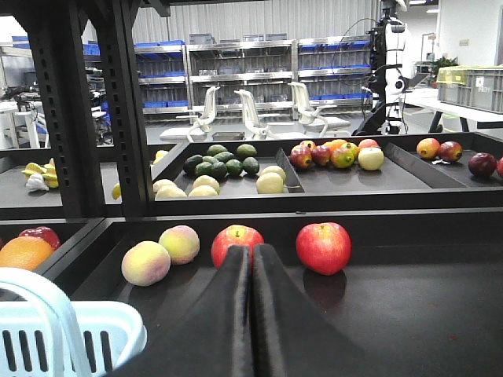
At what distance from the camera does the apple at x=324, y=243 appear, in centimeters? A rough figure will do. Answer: 67
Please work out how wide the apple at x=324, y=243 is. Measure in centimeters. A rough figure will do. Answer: 10
